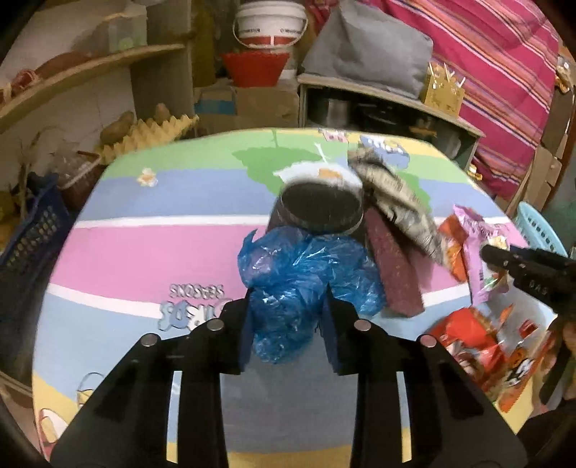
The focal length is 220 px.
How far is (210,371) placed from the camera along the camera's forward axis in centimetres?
5.1

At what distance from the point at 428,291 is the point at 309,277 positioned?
0.139 metres

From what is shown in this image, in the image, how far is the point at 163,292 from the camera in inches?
6.26

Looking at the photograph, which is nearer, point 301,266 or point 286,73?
point 301,266

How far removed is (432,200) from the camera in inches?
10.74

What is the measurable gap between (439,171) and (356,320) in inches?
15.80

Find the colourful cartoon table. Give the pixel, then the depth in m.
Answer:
(144, 252), 0.185 m

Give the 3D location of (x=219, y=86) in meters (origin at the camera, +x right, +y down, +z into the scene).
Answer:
(-0.223, -0.466, 0.593)

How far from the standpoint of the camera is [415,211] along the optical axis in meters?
0.141

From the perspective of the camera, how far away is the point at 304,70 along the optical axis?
784mm

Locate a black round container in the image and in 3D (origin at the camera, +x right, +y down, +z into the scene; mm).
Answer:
(320, 209), at (21, -12, 138)

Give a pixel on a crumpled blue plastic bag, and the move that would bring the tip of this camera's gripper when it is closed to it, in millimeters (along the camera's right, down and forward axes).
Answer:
[299,266], offset (6, -16, -20)

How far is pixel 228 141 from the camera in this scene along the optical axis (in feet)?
1.120

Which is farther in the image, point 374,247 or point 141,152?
point 141,152

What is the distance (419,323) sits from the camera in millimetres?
150

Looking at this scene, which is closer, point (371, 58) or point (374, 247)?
point (374, 247)

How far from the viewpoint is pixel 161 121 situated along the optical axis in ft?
1.881

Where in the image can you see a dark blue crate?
[32,234]

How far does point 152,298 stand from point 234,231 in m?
0.101

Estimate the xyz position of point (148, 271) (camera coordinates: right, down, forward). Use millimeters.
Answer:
(-127, 39, 171)
